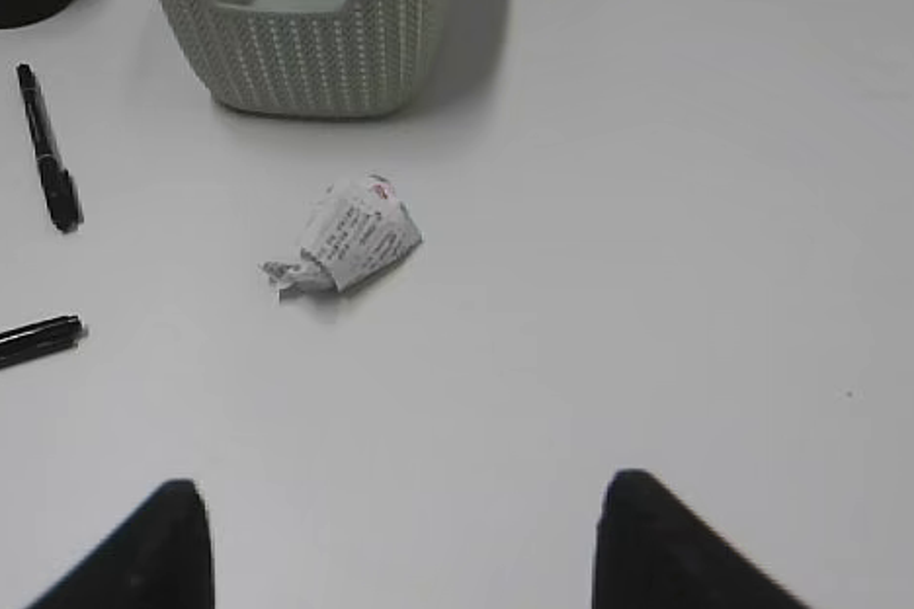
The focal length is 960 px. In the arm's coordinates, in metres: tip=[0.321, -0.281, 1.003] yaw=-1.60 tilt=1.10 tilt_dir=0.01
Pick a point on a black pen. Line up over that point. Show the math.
Black pen: at (57, 186)
Where the gripper would land: below the picture
Error right in the picture ~ -0.185 m
Error up in the picture ~ 0.313 m
Picture right, in the arm's axes = (cos(yaw), sin(yaw)) = (cos(-1.60), sin(-1.60)) = (-0.029, -1.000)
Picture up, in the arm's axes = (-sin(yaw), cos(yaw)) = (1.000, -0.029)
Move = error right * picture right + error up * picture up = -0.185 * (-0.029, -1.000) + 0.313 * (1.000, -0.029) = (0.318, 0.176) m
Goal = tip + move = (0.321, -0.281) + (0.318, 0.176) = (0.639, -0.105) m
Distance to move = sqrt(0.318**2 + 0.176**2) = 0.363 m
Lined up before moving (within 0.02 m)? 0.363 >= 0.02, so no
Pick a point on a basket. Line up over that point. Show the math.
Basket: at (301, 16)
Where the gripper would land: below the picture
Error right in the picture ~ -0.054 m
Error up in the picture ~ 0.351 m
Picture right, in the arm's axes = (cos(yaw), sin(yaw)) = (cos(-1.60), sin(-1.60)) = (-0.029, -1.000)
Picture up, in the arm's axes = (-sin(yaw), cos(yaw)) = (1.000, -0.029)
Move = error right * picture right + error up * picture up = -0.054 * (-0.029, -1.000) + 0.351 * (1.000, -0.029) = (0.353, 0.044) m
Goal = tip + move = (0.321, -0.281) + (0.353, 0.044) = (0.674, -0.237) m
Distance to move = sqrt(0.353**2 + 0.044**2) = 0.356 m
Lined up before moving (within 0.02 m)? 0.356 >= 0.02, so no
